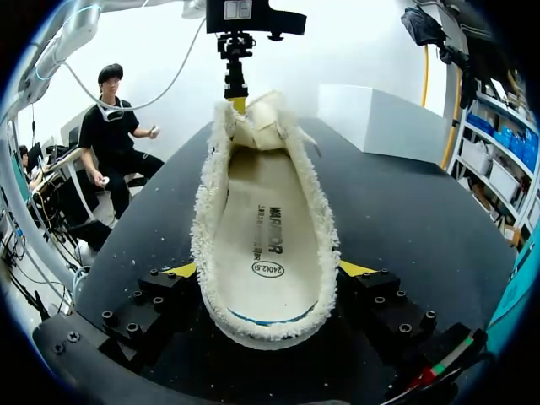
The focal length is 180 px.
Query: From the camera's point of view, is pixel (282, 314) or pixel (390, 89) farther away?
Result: pixel (390, 89)
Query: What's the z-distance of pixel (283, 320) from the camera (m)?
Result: ~0.067 m
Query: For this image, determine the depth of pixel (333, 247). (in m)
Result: ~0.087 m
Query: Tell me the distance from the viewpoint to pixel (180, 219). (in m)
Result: ~0.164 m
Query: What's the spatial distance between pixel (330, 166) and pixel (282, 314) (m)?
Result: ~0.240 m
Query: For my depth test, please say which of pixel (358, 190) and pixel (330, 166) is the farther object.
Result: pixel (330, 166)
